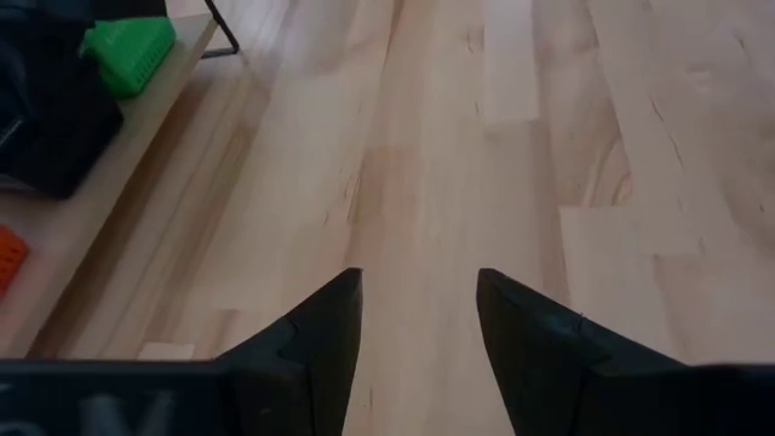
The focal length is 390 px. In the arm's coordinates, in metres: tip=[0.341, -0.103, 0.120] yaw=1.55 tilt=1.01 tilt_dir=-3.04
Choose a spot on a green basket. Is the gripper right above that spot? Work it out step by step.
Green basket: pixel (127, 52)
Going straight down, the gripper lands at: (456, 400)
Offset right in the picture ≈ -0.244 m
Offset up in the picture ≈ 0.264 m
Picture right, in the arm's axes = (cos(yaw), sin(yaw)) = (cos(1.55), sin(1.55)) = (0.021, 1.000)
Picture up, in the arm's axes = (-sin(yaw), cos(yaw)) = (-1.000, 0.021)
Move = offset right × picture right + offset up × picture up = -0.244 × (0.021, 1.000) + 0.264 × (-1.000, 0.021) = (-0.269, -0.238) m
Goal = tip + move = (0.341, -0.103) + (-0.269, -0.238) = (0.072, -0.341) m
Length of the move = √((-0.269)² + (-0.238)²) = 0.359 m
Lined up (within 0.02 m)? 0.359 ≥ 0.02, so no
